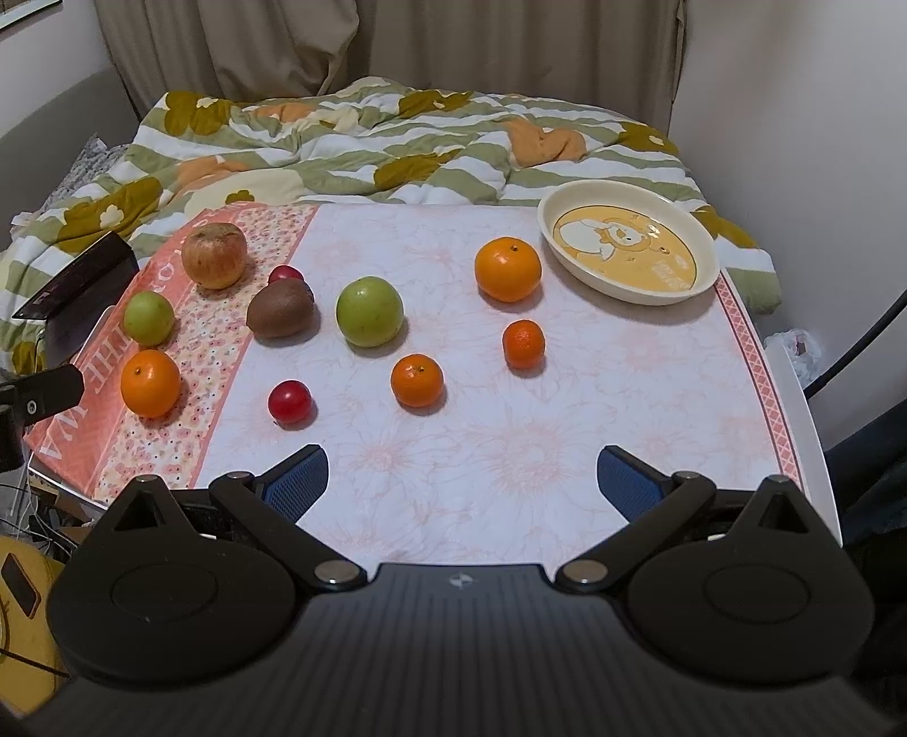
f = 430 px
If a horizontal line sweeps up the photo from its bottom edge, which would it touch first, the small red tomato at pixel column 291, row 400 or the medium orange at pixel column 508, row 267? the small red tomato
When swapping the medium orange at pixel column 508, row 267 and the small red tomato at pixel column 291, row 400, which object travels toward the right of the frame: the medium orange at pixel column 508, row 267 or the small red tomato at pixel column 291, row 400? the small red tomato
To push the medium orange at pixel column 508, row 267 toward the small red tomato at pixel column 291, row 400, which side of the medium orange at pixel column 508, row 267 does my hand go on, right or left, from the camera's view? right
